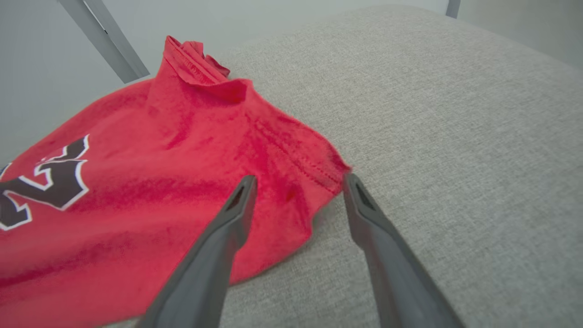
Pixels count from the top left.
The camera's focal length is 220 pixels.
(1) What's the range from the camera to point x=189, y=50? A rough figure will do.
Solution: 0.20 meters
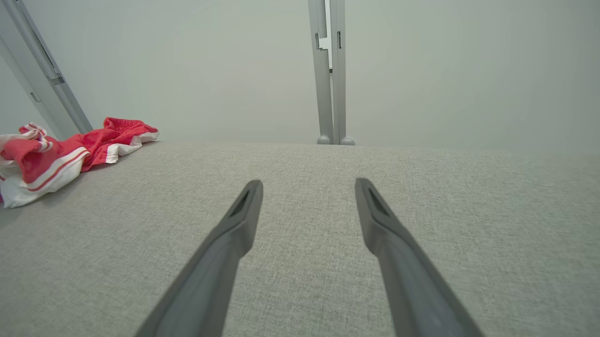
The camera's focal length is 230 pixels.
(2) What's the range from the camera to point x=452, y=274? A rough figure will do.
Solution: 0.15 meters
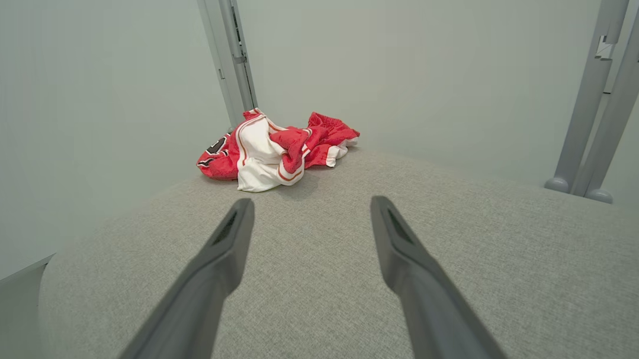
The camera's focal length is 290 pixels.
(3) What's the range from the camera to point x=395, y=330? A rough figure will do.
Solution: 0.21 meters
